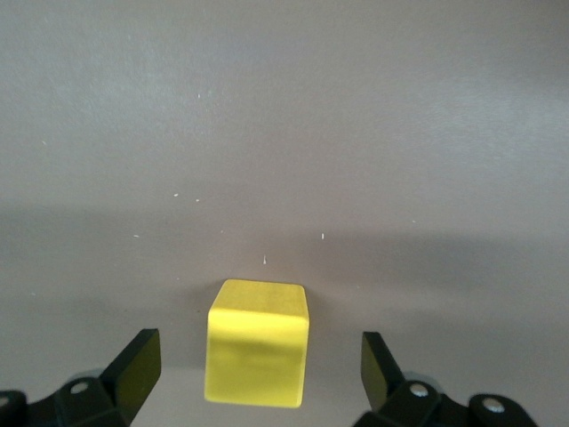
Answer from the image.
Question: What gripper opening do I need for the yellow block (metres)?
Answer: A grasp on the yellow block requires a jaw opening of about 0.048 m.

Question: Depth estimate for the yellow block, please. In metres, please.
Answer: The z-distance from the camera to the yellow block is 0.163 m.

